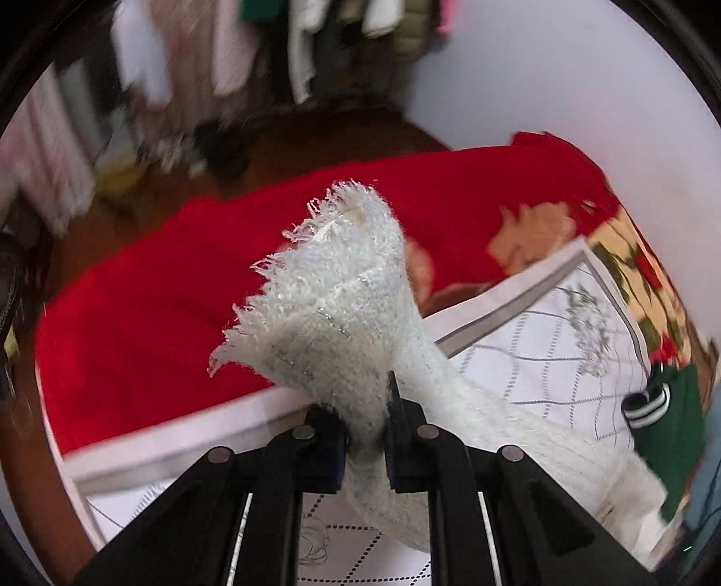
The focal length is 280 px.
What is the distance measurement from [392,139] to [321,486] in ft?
4.473

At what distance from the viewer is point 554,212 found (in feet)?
1.157

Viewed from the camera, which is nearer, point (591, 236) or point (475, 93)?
point (591, 236)

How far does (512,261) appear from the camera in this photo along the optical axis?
0.285 m

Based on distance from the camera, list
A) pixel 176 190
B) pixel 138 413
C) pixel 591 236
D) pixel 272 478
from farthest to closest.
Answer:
pixel 176 190
pixel 591 236
pixel 138 413
pixel 272 478

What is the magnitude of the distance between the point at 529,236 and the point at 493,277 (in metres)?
0.111

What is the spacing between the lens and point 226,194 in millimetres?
788

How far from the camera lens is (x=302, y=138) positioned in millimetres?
1015

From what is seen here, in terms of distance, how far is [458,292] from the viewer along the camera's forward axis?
25.3 cm

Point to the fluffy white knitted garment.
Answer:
[343,315]

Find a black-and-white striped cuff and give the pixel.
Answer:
(649, 412)

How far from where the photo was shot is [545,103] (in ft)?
2.172

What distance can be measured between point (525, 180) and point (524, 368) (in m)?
0.322

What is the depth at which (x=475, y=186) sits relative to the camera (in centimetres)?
32.4

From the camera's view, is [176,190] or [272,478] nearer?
[272,478]

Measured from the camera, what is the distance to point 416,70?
100.1 centimetres

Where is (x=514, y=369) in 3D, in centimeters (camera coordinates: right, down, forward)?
(13.9, 5.9, 22.7)

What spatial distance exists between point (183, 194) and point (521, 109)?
1.310 m

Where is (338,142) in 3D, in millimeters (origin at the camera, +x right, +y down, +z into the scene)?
(-116, -702, 1039)

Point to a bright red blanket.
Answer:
(180, 279)
